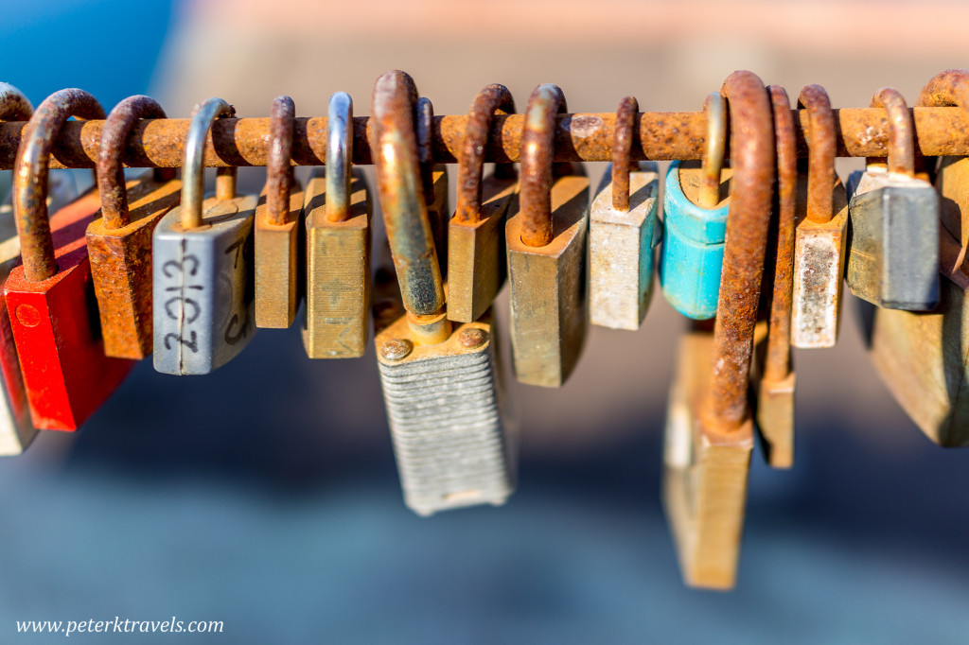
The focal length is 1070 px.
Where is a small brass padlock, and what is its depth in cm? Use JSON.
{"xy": [546, 252], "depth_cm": 20.7}
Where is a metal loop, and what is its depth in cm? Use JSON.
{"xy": [39, 175], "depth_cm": 20.5}
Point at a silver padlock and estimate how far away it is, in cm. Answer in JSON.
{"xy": [429, 341], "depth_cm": 22.6}
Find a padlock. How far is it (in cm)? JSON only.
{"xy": [721, 366], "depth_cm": 21.7}
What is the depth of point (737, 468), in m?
0.237
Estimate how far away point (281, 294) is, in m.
0.214
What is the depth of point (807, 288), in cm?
20.8
